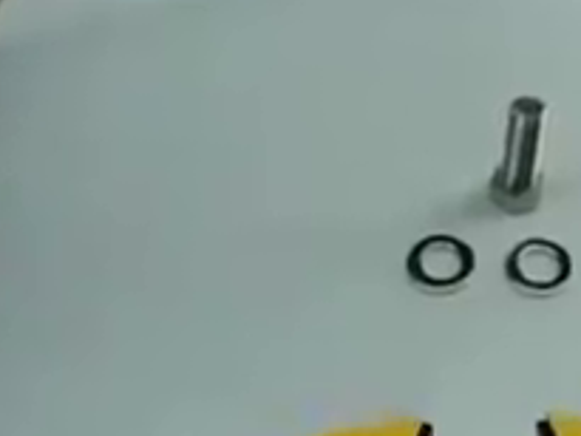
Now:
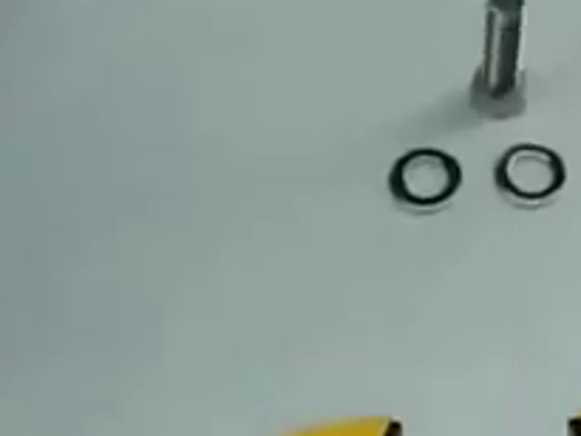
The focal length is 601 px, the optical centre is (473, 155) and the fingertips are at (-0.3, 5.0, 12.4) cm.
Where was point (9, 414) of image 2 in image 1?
[15, 427]
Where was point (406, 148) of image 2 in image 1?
[424, 233]
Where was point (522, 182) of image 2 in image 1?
[531, 273]
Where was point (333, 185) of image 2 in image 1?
[352, 260]
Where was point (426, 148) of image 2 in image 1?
[443, 235]
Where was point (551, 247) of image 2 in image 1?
[556, 334]
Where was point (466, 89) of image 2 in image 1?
[485, 183]
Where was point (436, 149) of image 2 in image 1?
[452, 236]
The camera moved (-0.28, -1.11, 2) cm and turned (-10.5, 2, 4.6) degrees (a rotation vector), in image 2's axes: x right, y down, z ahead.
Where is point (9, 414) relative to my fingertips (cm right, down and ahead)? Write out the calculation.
Match in image 1: (15, 427)
Lens distortion: too large to triangulate
Depth ≈ 21.5 cm
Right of the camera ≈ -23.5 cm
Down from the camera ≈ 13.2 cm
From the fingertips = (right, down, depth) - fingertips = (-23.5, 13.2, 21.5) - (-0.3, 5.0, 12.4) = (-23.2, 8.2, 9.1) cm
Is that point where the fingertips would close? no
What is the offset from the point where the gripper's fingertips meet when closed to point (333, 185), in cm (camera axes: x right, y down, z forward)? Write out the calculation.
Match in image 1: (352, 260)
Lens distortion: too large to triangulate
Depth ≈ 29.7 cm
Right of the camera ≈ -7.1 cm
Down from the camera ≈ 1.5 cm
From the fingertips = (right, down, depth) - fingertips = (-7.1, 1.5, 29.7) - (-0.3, 5.0, 12.4) = (-6.8, -3.5, 17.3) cm
Is that point where the fingertips would close? no
